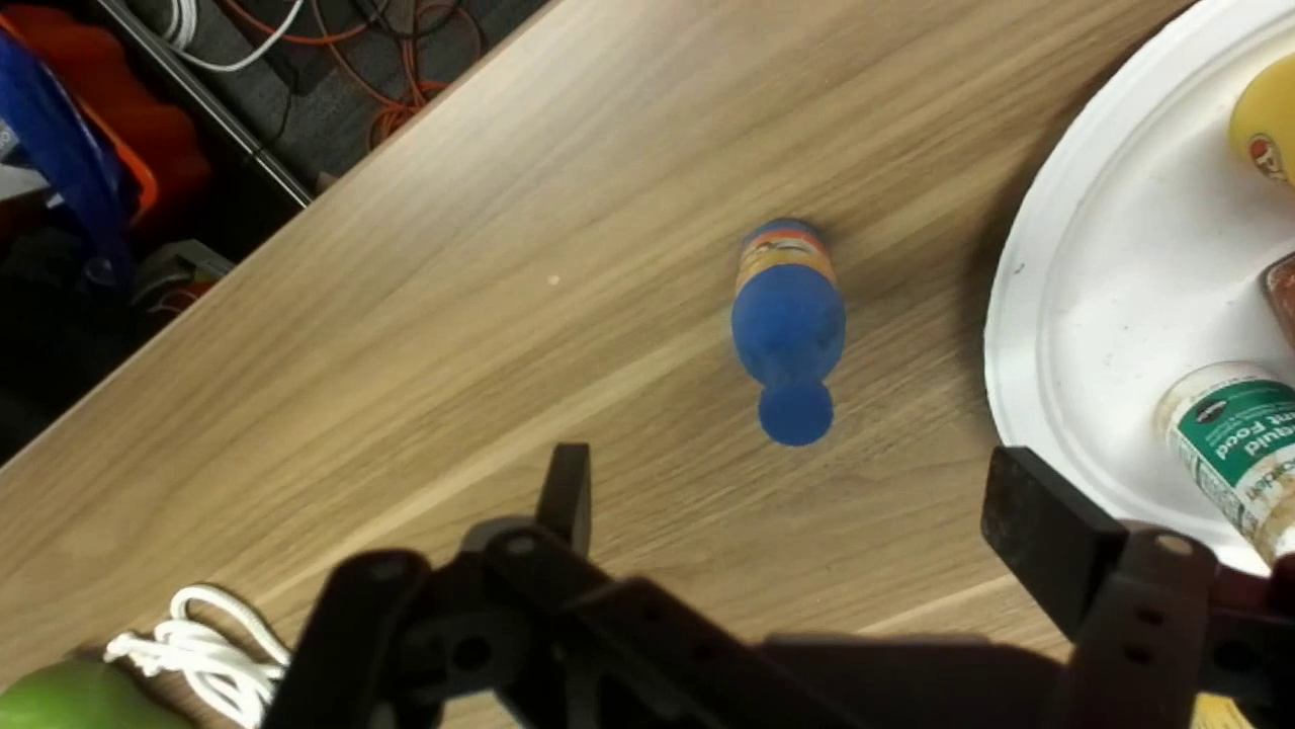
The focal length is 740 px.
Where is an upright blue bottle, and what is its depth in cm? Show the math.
Location: (788, 319)
Edge pixels: (731, 332), (846, 332)
Size in the image = 846 − 731 = 115 px
Real size ≈ 3.1 cm
Depth = focal length × real size ÷ size in the image = 740 × 3.1 ÷ 115 = 19.9 cm
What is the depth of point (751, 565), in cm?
33.1
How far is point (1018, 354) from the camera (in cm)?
24.7
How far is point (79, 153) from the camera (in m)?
1.09
